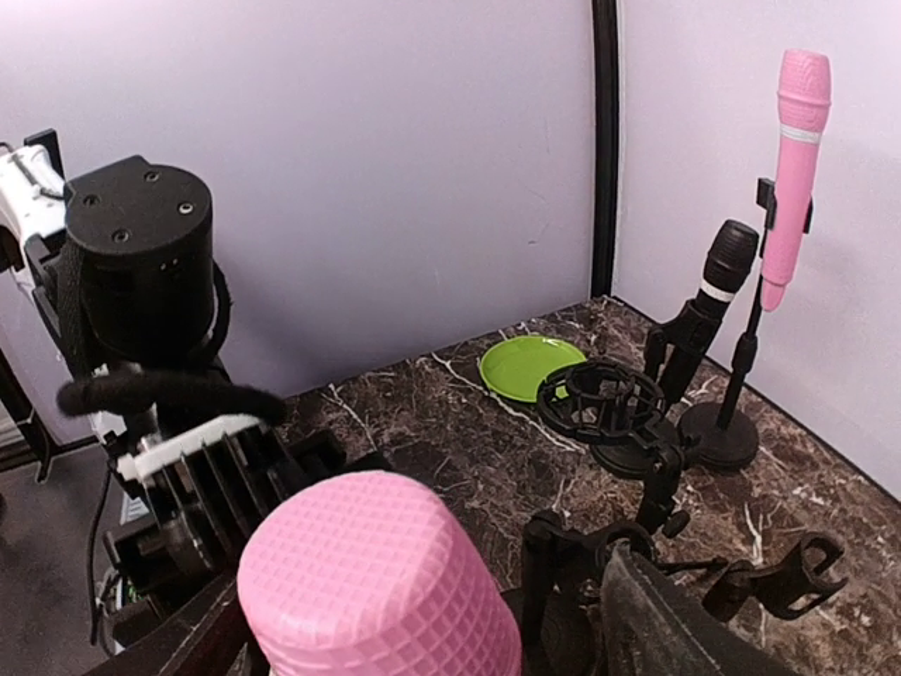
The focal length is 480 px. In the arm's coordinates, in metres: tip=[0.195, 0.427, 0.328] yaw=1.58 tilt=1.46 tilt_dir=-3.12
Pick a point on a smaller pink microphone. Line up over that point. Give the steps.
Smaller pink microphone: pixel (805, 80)
Going straight down, the gripper lands: below the picture
Error right in the picture ≈ 0.271 m
Error up in the picture ≈ 0.254 m
Picture right, in the arm's axes = (cos(yaw), sin(yaw)) = (cos(1.58), sin(1.58)) = (-0.009, 1.000)
Picture up, in the arm's axes = (-sin(yaw), cos(yaw)) = (-1.000, -0.009)
Move = error right × picture right + error up × picture up = 0.271 × (-0.009, 1.000) + 0.254 × (-1.000, -0.009) = (-0.256, 0.269) m
New position = tip + move = (0.195, 0.427) + (-0.256, 0.269) = (-0.061, 0.696) m
Length of the move = √((-0.256)² + 0.269²) = 0.371 m
Lined up to begin with (within 0.02 m)? 0.371 ≥ 0.02, so no
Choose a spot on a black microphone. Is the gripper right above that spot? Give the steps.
Black microphone: pixel (693, 330)
Going straight down, the gripper lands: below the picture
Error right in the picture ≈ 0.236 m
Error up in the picture ≈ 0.311 m
Picture right, in the arm's axes = (cos(yaw), sin(yaw)) = (cos(1.58), sin(1.58)) = (-0.009, 1.000)
Picture up, in the arm's axes = (-sin(yaw), cos(yaw)) = (-1.000, -0.009)
Move = error right × picture right + error up × picture up = 0.236 × (-0.009, 1.000) + 0.311 × (-1.000, -0.009) = (-0.313, 0.233) m
New position = tip + move = (0.195, 0.427) + (-0.313, 0.233) = (-0.118, 0.660) m
Length of the move = √((-0.313)² + 0.233²) = 0.390 m
Lined up (within 0.02 m)? 0.390 ≥ 0.02, so no
